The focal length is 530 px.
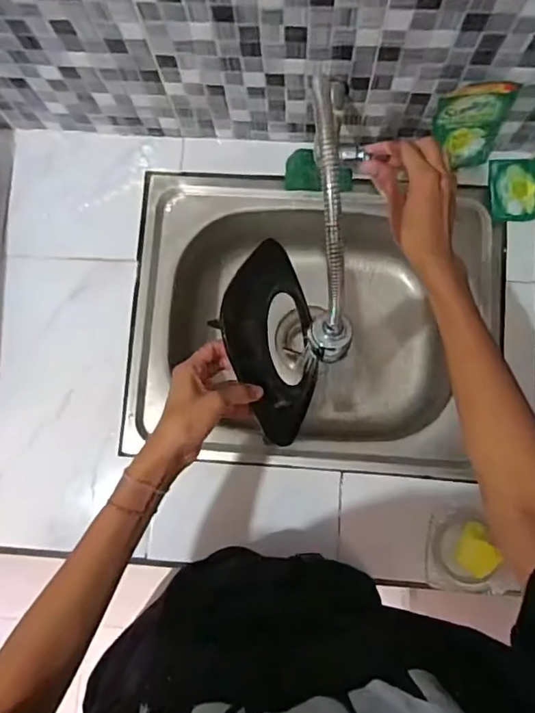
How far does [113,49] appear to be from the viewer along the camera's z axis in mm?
592

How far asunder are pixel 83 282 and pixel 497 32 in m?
0.58

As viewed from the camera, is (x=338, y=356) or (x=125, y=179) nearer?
(x=338, y=356)

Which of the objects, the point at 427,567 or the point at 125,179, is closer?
the point at 427,567

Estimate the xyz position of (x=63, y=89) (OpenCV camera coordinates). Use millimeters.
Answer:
(-257, -336, 670)

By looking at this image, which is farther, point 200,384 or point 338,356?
point 338,356

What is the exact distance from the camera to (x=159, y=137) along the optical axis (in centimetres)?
76.4

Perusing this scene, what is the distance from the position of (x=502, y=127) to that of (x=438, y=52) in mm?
172

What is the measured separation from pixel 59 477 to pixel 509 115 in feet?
2.42

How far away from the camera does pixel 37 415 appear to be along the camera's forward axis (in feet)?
2.39

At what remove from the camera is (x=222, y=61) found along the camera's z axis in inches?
23.73

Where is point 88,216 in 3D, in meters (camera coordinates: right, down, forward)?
(-0.255, -0.199, 0.759)

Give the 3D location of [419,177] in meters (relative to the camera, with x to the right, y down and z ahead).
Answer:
(0.155, -0.183, 0.545)

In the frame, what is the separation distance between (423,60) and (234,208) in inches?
12.56

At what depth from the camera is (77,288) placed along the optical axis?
75.4 cm

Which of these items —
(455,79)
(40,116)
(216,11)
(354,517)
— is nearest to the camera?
(216,11)

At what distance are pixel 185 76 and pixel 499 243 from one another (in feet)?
1.50

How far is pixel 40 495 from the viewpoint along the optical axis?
0.72m

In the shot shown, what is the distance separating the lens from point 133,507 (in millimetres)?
469

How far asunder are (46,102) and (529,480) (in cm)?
71.3

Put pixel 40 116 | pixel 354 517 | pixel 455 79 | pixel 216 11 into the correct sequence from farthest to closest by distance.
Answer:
pixel 40 116
pixel 354 517
pixel 455 79
pixel 216 11

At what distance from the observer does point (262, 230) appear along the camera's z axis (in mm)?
813

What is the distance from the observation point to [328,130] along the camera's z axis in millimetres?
419
